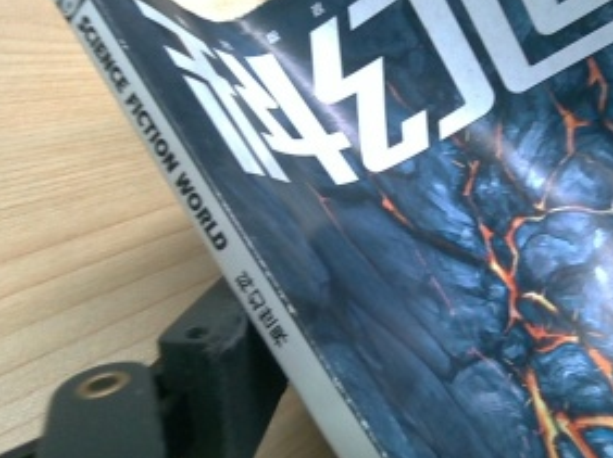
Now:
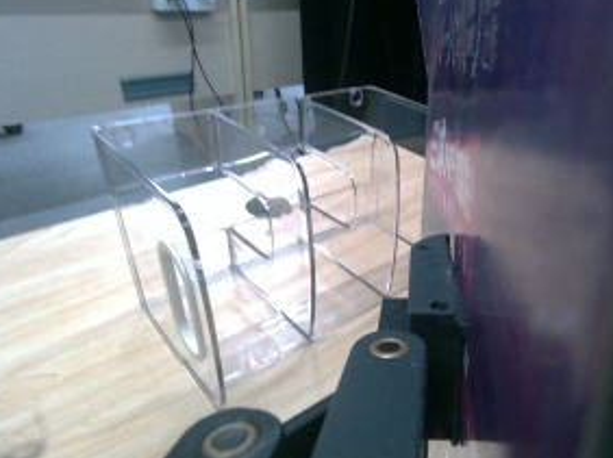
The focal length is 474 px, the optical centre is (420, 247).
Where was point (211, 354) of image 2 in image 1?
out of view
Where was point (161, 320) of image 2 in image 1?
out of view
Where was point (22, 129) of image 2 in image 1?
out of view
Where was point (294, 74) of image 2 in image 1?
out of view
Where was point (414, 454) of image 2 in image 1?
on the gripper
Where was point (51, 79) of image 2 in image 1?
out of view
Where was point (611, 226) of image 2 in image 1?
moved
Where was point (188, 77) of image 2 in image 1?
out of view
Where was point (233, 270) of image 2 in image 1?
out of view
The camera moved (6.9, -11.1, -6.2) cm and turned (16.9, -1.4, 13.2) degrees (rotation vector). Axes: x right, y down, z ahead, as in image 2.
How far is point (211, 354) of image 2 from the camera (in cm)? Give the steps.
Same point in image 1: out of view, so can't triangulate
Depth by eye ≈ 27.3 cm
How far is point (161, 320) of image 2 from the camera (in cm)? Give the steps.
Same point in image 1: out of view, so can't triangulate
Depth by eye ≈ 34.5 cm
